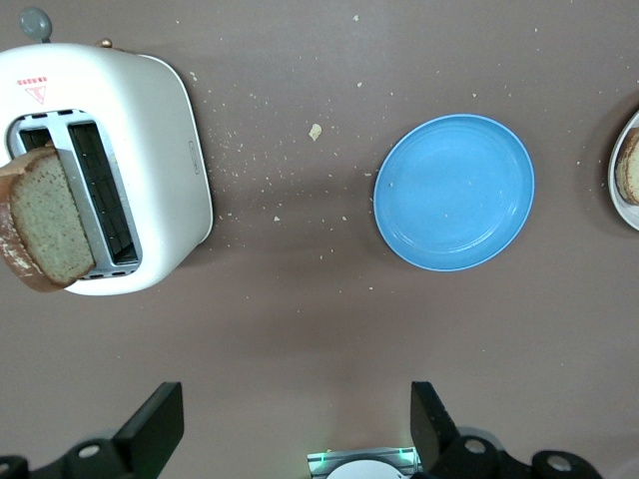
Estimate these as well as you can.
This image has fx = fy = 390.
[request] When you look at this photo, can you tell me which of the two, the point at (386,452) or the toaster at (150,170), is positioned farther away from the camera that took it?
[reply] point at (386,452)
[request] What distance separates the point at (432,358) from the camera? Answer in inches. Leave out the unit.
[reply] 23.2
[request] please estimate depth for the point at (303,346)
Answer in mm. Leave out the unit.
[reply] 581
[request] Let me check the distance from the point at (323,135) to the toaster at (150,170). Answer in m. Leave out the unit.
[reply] 0.215
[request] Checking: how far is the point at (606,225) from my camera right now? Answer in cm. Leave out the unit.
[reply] 51.3
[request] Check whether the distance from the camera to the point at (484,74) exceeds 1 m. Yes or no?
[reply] No
